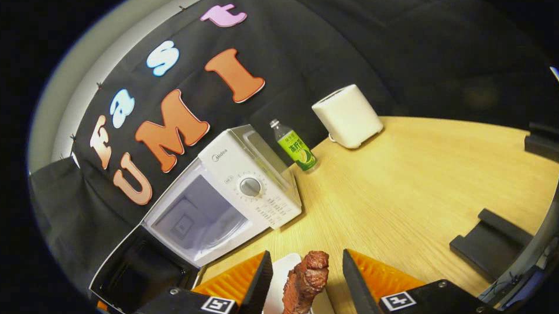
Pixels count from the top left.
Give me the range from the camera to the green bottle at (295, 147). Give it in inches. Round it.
22 in
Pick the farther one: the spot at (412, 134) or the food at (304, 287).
The spot at (412, 134)
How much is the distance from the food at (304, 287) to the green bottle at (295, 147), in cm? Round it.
47 cm
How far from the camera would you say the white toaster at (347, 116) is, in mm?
440 mm
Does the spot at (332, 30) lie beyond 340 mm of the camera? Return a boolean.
True
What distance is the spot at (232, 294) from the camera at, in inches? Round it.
3 in
